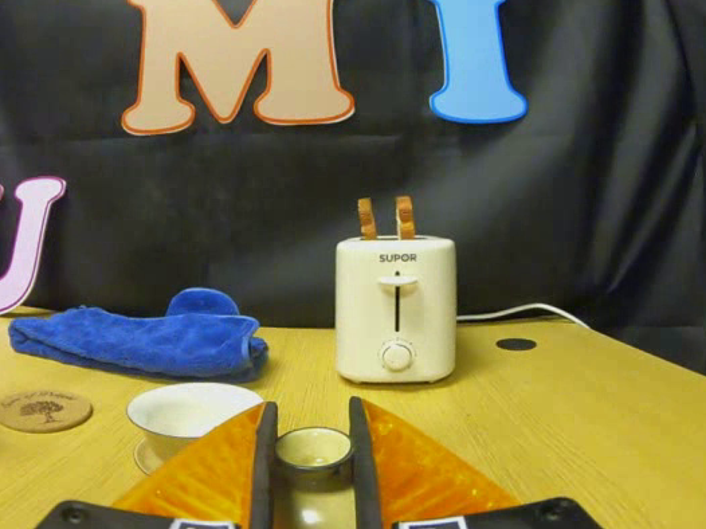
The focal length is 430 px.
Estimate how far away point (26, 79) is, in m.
0.678
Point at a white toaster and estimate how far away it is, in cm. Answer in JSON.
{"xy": [391, 271], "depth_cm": 41.8}
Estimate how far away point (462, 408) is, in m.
0.346
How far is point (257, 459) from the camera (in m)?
0.101
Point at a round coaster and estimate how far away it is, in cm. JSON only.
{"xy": [39, 412], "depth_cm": 29.3}
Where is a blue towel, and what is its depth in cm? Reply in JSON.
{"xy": [193, 345], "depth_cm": 45.1}
